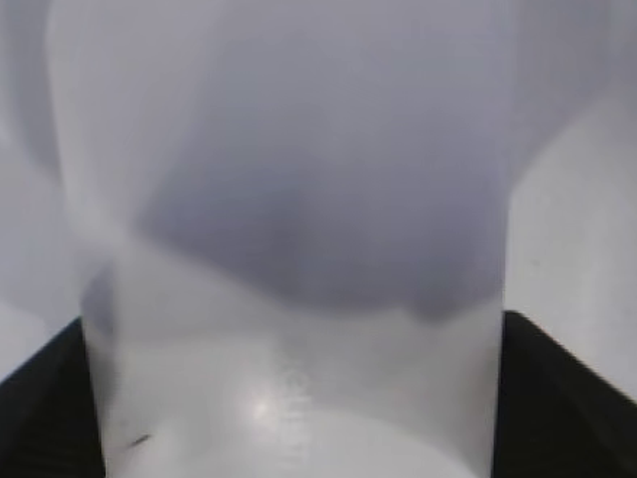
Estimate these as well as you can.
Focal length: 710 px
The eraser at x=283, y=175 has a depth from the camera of 0.094 m.
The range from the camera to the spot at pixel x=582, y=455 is 0.085 m.
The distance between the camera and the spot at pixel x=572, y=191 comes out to 0.146 m.
